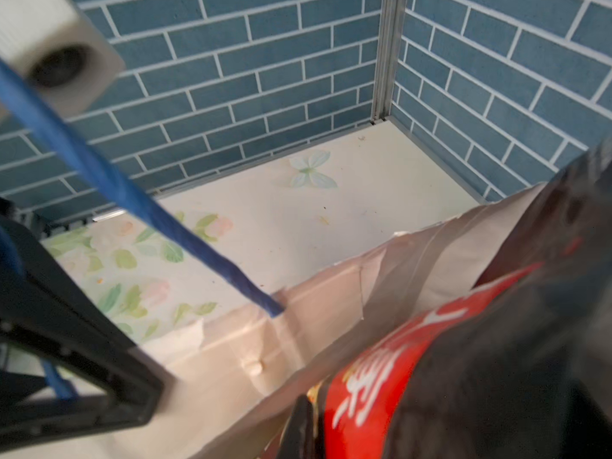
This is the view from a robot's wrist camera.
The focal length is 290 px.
**Question:** Estimate the true distance between the surface at [532, 67] and the surface at [171, 72].
**Answer:** 51.9 centimeters.

**Question:** Guess how far the surface at [294, 7] is from the lens.
**Answer:** 49.3 centimeters.

**Question:** i need the depth for the surface at [503, 185]
**Answer:** 45.9 centimeters.

**Question:** How far into the scene is the surface at [71, 182], counting from the camera?
**Answer:** 53.0 centimeters.

